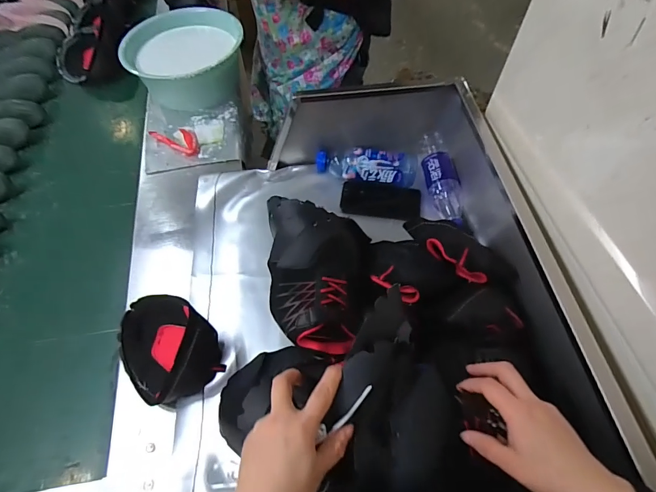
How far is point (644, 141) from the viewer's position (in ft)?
1.29

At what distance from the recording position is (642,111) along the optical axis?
0.40 metres

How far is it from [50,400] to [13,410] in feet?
0.18

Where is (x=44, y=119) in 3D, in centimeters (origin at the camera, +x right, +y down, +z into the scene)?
(-73.9, -32.8, 96.3)

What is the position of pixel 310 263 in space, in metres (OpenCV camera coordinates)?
(-0.025, 0.025, 0.529)

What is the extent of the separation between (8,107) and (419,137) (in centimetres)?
100.7

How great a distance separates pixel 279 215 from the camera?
1.886 feet

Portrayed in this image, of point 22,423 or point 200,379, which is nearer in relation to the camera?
point 200,379

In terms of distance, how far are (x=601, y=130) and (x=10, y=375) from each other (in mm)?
1012

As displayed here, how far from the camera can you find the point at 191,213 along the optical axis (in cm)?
81.9

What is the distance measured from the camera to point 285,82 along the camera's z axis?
916mm

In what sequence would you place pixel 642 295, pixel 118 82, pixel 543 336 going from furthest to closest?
1. pixel 118 82
2. pixel 543 336
3. pixel 642 295

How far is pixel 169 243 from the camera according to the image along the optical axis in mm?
770

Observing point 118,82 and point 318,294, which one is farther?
point 118,82

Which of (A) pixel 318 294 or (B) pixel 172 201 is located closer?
(A) pixel 318 294

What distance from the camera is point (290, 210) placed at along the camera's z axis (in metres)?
0.56

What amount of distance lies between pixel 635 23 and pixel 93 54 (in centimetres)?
122.0

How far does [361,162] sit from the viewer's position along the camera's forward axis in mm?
774

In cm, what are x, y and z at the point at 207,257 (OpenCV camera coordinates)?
(-24.7, 2.4, 75.1)

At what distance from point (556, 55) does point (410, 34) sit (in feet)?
7.44

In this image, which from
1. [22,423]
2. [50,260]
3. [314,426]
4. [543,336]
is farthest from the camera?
[50,260]

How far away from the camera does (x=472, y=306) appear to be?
1.706 feet

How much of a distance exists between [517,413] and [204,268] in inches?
23.23
